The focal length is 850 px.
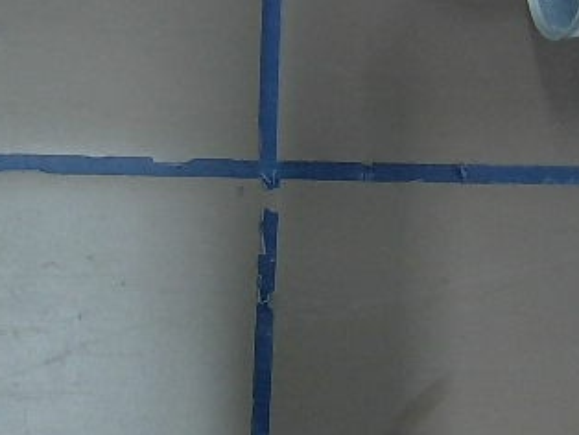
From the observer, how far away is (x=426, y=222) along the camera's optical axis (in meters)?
0.479

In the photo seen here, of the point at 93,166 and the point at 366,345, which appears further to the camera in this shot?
the point at 366,345

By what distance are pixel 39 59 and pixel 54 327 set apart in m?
0.146

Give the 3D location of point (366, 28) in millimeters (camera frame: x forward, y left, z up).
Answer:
(462, -40, 100)

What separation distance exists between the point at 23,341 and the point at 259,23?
21.7 cm

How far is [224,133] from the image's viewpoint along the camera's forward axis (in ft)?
1.509

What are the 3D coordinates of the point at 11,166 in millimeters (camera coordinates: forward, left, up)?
(448, 150, 28)

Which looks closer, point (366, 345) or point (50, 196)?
point (50, 196)

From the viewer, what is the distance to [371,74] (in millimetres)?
466

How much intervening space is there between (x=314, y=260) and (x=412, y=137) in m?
0.085

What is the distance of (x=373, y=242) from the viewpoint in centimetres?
47.7

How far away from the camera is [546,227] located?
0.487 metres

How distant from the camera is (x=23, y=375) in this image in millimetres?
464

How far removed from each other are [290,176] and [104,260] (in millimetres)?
112

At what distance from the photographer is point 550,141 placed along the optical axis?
1.579ft

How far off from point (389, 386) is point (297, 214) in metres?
0.111

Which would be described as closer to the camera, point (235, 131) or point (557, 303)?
point (235, 131)

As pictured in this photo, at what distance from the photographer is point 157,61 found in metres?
0.451

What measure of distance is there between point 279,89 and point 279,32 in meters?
0.030

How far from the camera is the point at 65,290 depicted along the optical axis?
46.0 centimetres

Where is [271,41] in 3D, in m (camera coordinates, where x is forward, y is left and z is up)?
(0.457, 0.010, 0.094)
